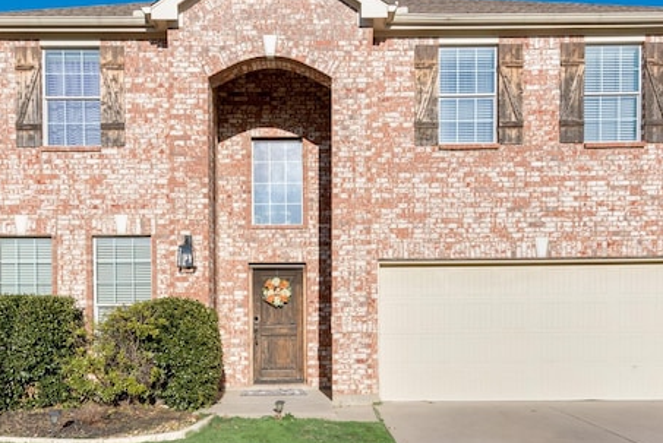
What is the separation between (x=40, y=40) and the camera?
953 cm

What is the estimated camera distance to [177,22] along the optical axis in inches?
362

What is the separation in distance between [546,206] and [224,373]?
20.4ft

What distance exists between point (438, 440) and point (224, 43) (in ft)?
22.0

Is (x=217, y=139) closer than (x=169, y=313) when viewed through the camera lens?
No

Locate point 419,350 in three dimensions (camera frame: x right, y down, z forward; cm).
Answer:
(146, 212, 963)

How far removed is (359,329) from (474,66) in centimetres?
477

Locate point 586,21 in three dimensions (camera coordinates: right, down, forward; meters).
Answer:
(4.17, -3.29, 9.18)

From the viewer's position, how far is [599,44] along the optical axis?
9.41m

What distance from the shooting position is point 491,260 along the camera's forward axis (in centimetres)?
951

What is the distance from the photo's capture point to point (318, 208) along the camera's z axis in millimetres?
10389

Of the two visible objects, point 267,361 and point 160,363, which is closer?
point 160,363

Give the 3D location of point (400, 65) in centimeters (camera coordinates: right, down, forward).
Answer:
(114, -261, 939)

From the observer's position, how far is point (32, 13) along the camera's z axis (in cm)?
983

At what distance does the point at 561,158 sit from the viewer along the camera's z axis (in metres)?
9.38

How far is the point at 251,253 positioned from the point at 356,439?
13.6 ft

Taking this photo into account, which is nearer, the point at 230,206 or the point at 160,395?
the point at 160,395

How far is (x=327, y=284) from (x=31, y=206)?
203 inches

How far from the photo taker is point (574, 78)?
936cm

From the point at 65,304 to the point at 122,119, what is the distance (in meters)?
3.11

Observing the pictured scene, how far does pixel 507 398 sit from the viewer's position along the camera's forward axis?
966 centimetres
